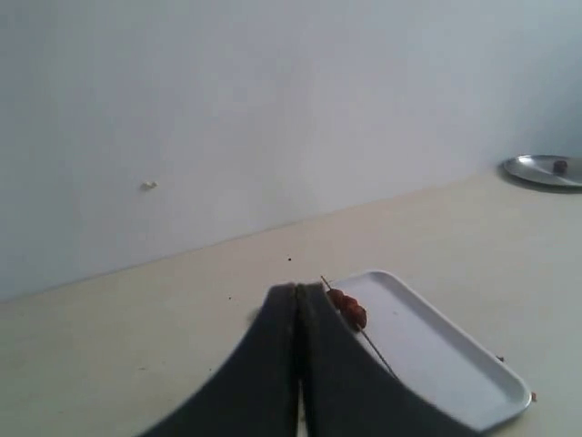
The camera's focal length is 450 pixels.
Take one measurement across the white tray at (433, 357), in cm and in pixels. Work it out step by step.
Physical size: about 25.7 cm
Edges: (337, 280), (509, 417)
Size in pixels = sqrt((509 - 337)^2 + (417 - 280)^2) = 220 px
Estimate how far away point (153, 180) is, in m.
0.648
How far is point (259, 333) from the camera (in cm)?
9.0
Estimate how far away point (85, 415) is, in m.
0.429
